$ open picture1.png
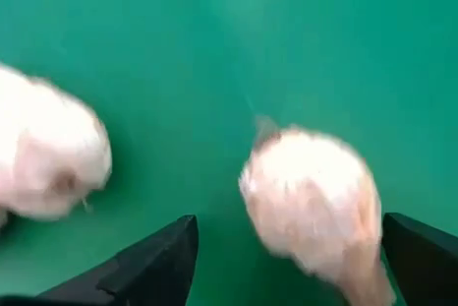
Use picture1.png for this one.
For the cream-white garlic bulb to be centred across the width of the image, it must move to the right.
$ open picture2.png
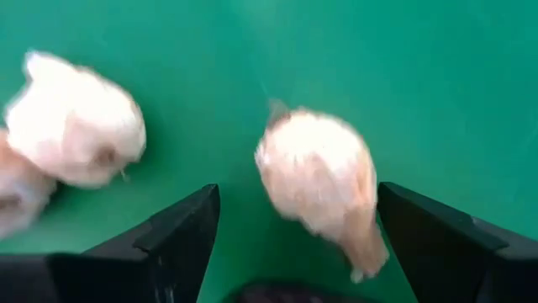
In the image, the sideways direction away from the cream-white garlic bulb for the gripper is right.
